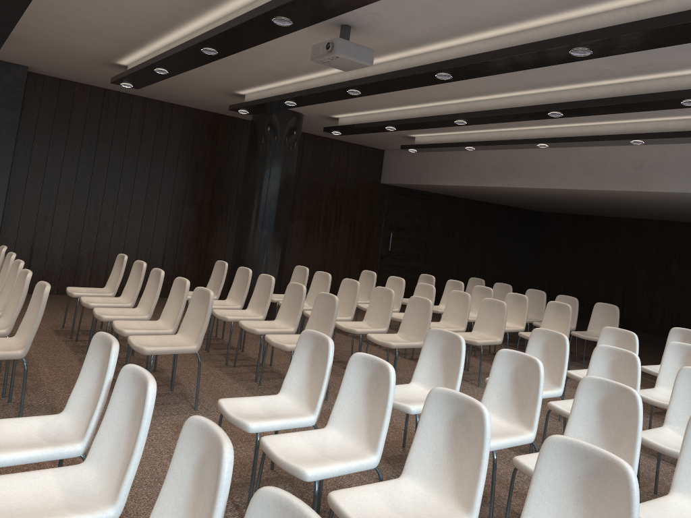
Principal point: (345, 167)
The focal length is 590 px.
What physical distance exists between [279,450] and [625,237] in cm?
1257

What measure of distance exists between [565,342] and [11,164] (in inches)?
285

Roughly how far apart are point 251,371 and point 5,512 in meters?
3.92

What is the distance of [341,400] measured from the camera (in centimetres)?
319

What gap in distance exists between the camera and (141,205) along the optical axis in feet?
30.8

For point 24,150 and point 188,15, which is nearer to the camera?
point 188,15

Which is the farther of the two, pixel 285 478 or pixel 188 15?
pixel 188 15

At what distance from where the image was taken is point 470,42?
4.82 meters

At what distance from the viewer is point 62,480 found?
228 centimetres

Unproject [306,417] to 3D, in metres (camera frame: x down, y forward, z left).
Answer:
(1.40, 3.31, 0.22)

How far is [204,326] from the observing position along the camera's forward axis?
466 centimetres

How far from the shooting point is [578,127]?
296 inches

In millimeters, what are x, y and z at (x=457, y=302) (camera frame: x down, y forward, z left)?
(1700, 7453, -1407)

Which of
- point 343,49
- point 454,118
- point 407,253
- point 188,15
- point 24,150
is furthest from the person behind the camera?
point 407,253

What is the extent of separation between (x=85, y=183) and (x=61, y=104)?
1.21 metres

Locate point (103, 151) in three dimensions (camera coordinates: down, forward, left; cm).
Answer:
(-25, 906, 371)

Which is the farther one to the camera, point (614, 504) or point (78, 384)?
point (78, 384)

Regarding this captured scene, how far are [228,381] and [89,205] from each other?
4.70 meters

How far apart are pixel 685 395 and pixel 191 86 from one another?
658 cm

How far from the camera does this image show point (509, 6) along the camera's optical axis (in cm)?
398

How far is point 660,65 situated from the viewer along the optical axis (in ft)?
15.7

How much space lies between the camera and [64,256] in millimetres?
8747

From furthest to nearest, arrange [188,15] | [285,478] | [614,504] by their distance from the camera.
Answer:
[188,15], [285,478], [614,504]
